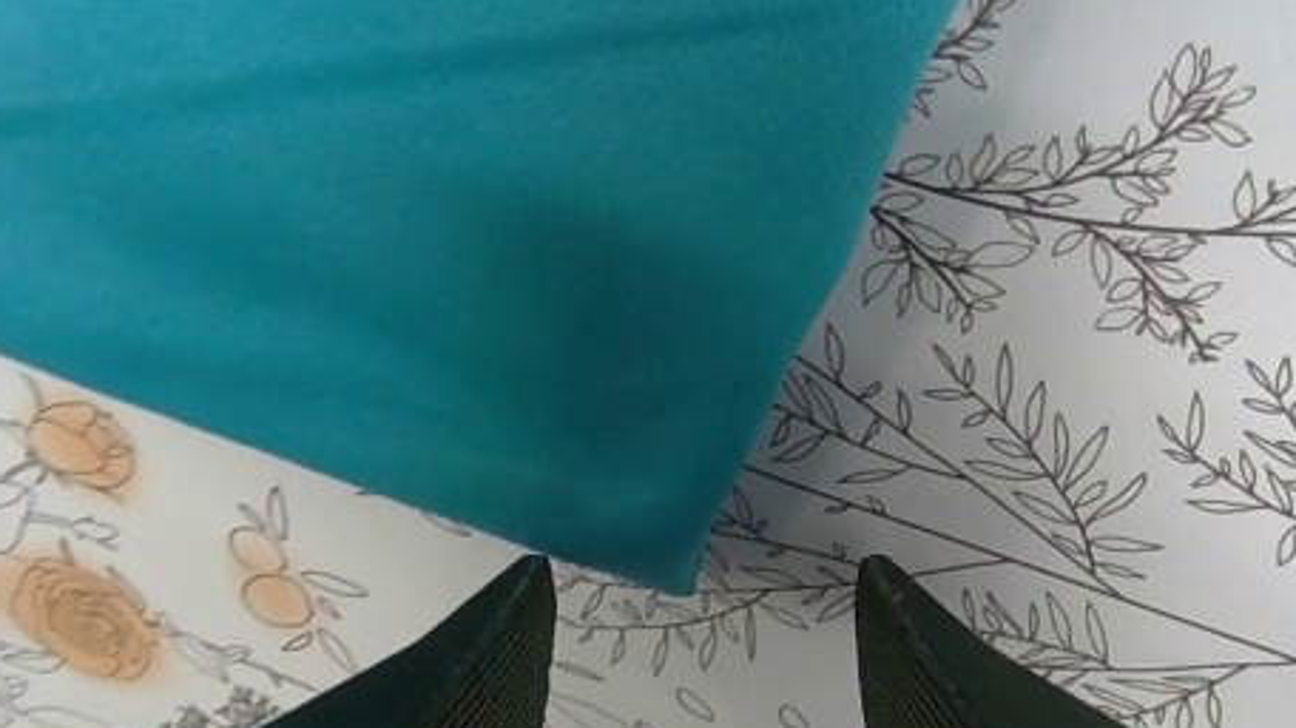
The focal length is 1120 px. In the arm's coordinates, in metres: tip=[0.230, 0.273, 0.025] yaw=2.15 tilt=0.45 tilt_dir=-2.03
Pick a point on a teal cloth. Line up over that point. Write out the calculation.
Teal cloth: pixel (405, 115)
Where the gripper would land: (703, 577)
Gap right in the picture ≈ -0.030 m
Gap up in the picture ≈ 0.062 m
Picture right, in the arm's axes = (cos(yaw), sin(yaw)) = (cos(2.15), sin(2.15)) = (-0.547, 0.837)
Picture up, in the arm's axes = (-sin(yaw), cos(yaw)) = (-0.837, -0.547)
Move = gap right * picture right + gap up * picture up = -0.030 * (-0.547, 0.837) + 0.062 * (-0.837, -0.547) = (-0.035, -0.059) m
Goal = tip + move = (0.230, 0.273) + (-0.035, -0.059) = (0.195, 0.214) m
Distance to move = sqrt((-0.035)^2 + (-0.059)^2) = 0.069 m
Lined up before moving (within 0.02 m)? 0.069 >= 0.02, so no
